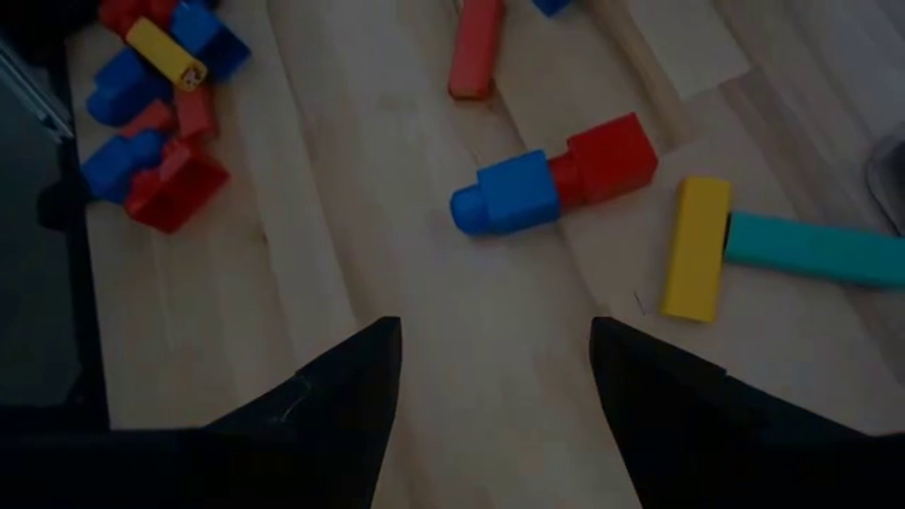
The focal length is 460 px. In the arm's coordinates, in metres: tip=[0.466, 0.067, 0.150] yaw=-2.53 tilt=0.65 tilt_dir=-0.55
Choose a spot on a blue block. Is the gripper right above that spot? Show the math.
Blue block: pixel (856, 256)
Going straight down, the gripper lands at: (556, 352)
Error right in the image ≈ 0.143 m
Error up in the image ≈ 0.044 m
Image right, in the arm's axes = (cos(yaw), sin(yaw)) = (cos(-2.53), sin(-2.53)) = (-0.819, -0.574)
Image up, in the arm's axes = (-sin(yaw), cos(yaw)) = (0.574, -0.819)
Move = error right × image right + error up × image up = 0.143 × (-0.819, -0.574) + 0.044 × (0.574, -0.819) = (-0.092, -0.118) m
New position = tip + move = (0.466, 0.067) + (-0.092, -0.118) = (0.374, -0.051) m
Distance to move = √((-0.092)² + (-0.118)²) = 0.150 m
Lined up (within 0.02 m)? 0.150 ≥ 0.02, so no
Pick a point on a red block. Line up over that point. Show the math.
Red block: pixel (482, 36)
Going straight down, the gripper lands at: (556, 352)
Error right in the image ≈ -0.036 m
Error up in the image ≈ 0.198 m
Image right, in the arm's axes = (cos(yaw), sin(yaw)) = (cos(-2.53), sin(-2.53)) = (-0.819, -0.574)
Image up, in the arm's axes = (-sin(yaw), cos(yaw)) = (0.574, -0.819)
Move = error right × image right + error up × image up = -0.036 × (-0.819, -0.574) + 0.198 × (0.574, -0.819) = (0.143, -0.141) m
New position = tip + move = (0.466, 0.067) + (0.143, -0.141) = (0.609, -0.074) m
Distance to move = √(0.143² + (-0.141)²) = 0.201 m
Lined up already (within 0.02 m)? 0.201 ≥ 0.02, so no
